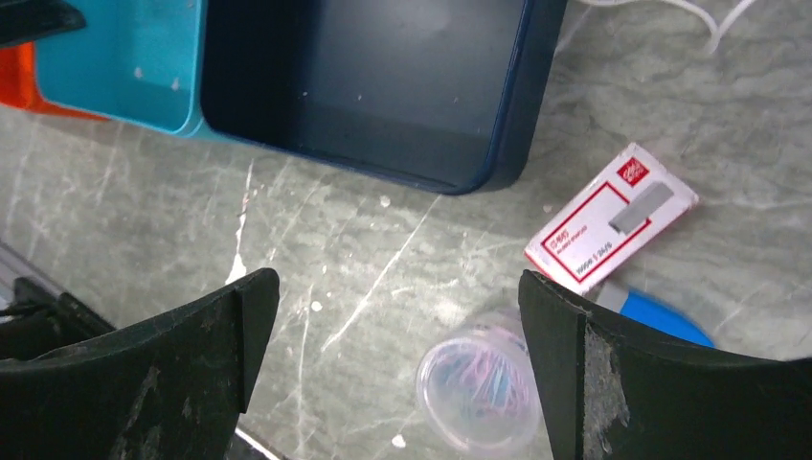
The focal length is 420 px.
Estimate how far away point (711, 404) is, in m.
0.054
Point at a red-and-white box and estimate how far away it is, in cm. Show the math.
Pixel: (635, 198)
Opposite edges: (579, 192), (635, 250)
Span in the image = √((635 - 579)² + (250 - 192)²) = 81 px
Actual span ≈ 3.6 cm
Distance = focal length · actual span / span in the image = 420 · 3.6 / 81 = 18.7 cm
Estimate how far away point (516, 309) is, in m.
0.230
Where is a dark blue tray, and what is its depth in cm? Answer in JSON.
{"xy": [384, 86], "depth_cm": 25.2}
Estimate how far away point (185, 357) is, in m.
0.089
